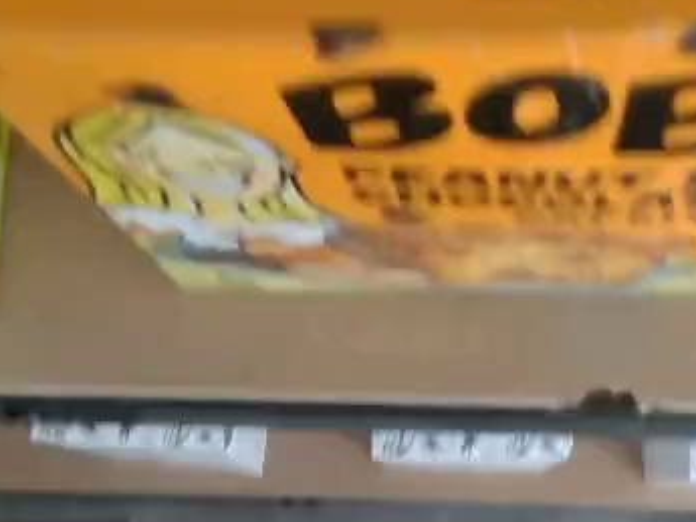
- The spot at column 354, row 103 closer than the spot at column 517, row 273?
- Yes.
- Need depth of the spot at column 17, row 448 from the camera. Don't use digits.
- Ninety-two centimetres.
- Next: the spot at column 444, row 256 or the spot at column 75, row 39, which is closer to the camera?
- The spot at column 75, row 39.
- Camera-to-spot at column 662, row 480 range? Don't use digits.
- Eighty-two centimetres.
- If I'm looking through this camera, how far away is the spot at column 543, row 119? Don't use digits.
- Sixteen centimetres.
